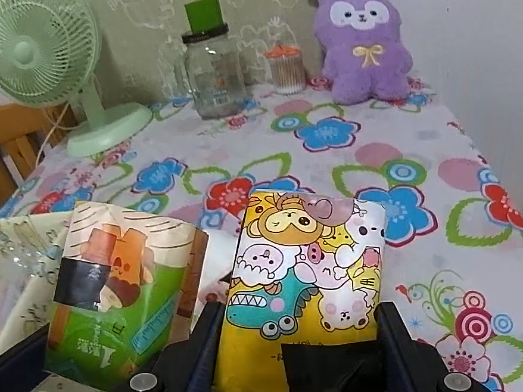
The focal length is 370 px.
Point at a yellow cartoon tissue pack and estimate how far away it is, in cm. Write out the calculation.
Position in the image: (309, 288)
Edge pixels: (228, 289), (376, 308)
Span in the image = sqrt((376 - 228)^2 + (308 - 289)^2) = 149 px
Actual span ≈ 4.5 cm
Depth = focal length * actual span / span in the image = 370 * 4.5 / 149 = 11.2 cm
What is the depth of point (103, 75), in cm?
62.6
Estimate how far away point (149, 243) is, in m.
0.121
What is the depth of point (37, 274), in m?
0.179
